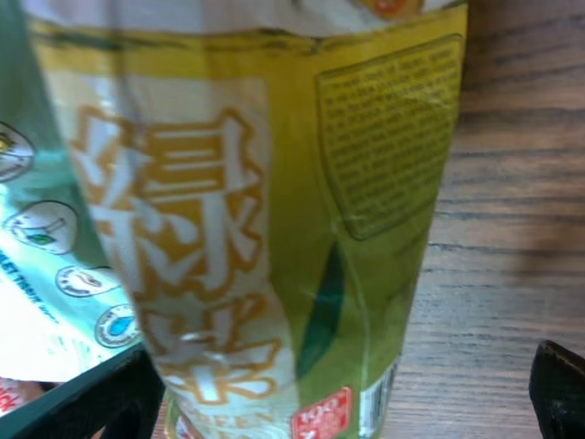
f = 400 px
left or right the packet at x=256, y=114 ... left
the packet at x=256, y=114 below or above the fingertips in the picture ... above
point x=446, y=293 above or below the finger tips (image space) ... above
